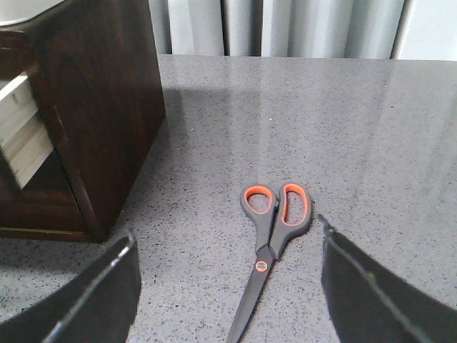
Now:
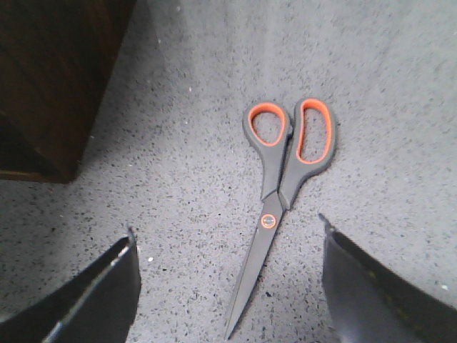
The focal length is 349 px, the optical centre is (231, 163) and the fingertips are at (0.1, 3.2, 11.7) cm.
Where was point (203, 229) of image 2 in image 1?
[209, 275]
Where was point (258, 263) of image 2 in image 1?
[254, 298]
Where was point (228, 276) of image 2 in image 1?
[229, 310]
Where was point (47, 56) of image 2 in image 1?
[106, 144]
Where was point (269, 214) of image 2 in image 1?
[262, 261]
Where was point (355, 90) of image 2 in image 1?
[325, 180]
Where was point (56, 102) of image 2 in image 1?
[106, 177]
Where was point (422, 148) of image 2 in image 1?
[378, 218]
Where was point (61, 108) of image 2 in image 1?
[108, 182]
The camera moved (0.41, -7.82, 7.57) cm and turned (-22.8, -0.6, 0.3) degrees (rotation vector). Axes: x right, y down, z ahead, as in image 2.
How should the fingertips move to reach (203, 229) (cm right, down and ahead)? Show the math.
Match in image 1: (209, 275)
Lens distortion: small
Without the rotation = (209, 275) rotated by (22.8, 0.6, -0.3) degrees = (214, 132)
Shift in y = 132 - 229 = -97 px
Pixels from centre = 132 - 163 = -31 px
Depth = (focal length * move down - pixels from centre * move ahead) / shift = (349 * (-7.82) - (-31) * 7.57) / (-97) = (-2729.18 - (-234.67)) / (-97) = -2494.51 / (-97) = 25.7 cm
Right of the camera = (x - centre x) * depth / focal length = (203 - 231) * 25.7 / 349 = -2.1 cm
Down from the camera = (y - centre y) * depth / focal length = (229 - 163) * 25.7 / 349 = 4.9 cm
Offset = (right, down, depth) - fingertips = (-2.1, 4.9, 25.7) - (0.1, 3.2, 11.7) = (-2.2, 1.7, 14.0) cm
Would the fingertips close on that exact spot? no
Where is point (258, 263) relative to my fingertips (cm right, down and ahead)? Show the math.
Match in image 1: (254, 298)
Lens distortion: small
Without the rotation = (254, 298) rotated by (22.8, 0.6, -0.3) degrees = (256, 153)
Shift in y = 153 - 263 = -110 px
Pixels from centre = 153 - 163 = -10 px
Depth = (focal length * move down - pixels from centre * move ahead) / shift = (349 * (-7.82) - (-10) * 7.57) / (-110) = (-2729.18 - (-75.7)) / (-110) = -2653.48 / (-110) = 24.1 cm
Right of the camera = (x - centre x) * depth / focal length = (258 - 231) * 24.1 / 349 = 1.9 cm
Down from the camera = (y - centre y) * depth / focal length = (263 - 163) * 24.1 / 349 = 6.9 cm
Offset = (right, down, depth) - fingertips = (1.9, 6.9, 24.1) - (0.1, 3.2, 11.7) = (1.8, 3.7, 12.4) cm
Would the fingertips close on that exact spot? no
